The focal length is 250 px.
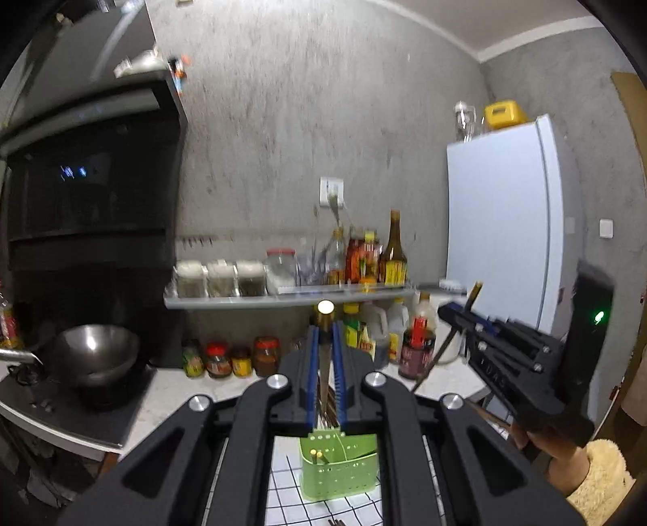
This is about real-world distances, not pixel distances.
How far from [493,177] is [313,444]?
102.5 cm

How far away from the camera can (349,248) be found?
0.838m

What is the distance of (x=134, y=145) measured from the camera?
20.56 inches

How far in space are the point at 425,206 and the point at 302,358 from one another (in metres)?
1.031

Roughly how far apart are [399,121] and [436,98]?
0.332 m

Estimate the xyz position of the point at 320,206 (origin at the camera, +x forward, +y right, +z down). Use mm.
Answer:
(831, -8, -225)

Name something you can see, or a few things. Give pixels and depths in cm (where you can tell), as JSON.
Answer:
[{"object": "dark chopstick", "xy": [324, 364]}, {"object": "wok", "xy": [94, 352]}, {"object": "green slotted holder", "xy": [344, 474], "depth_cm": 31.2}, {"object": "white fridge", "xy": [505, 223], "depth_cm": 72.1}]

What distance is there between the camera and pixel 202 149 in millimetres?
673

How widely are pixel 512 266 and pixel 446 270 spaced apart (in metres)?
0.365

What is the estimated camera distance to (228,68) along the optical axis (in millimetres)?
634

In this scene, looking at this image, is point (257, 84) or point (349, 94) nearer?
point (257, 84)

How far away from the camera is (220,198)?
2.365 feet

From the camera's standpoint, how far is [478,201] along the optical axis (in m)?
0.833

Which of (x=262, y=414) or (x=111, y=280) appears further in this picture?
(x=111, y=280)

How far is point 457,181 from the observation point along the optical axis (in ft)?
3.043

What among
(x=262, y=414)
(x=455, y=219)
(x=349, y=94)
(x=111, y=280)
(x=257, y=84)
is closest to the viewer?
(x=262, y=414)

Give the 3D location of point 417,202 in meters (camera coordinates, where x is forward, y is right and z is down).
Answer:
(0.957, 0.396, -0.291)

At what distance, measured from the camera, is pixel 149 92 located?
364mm
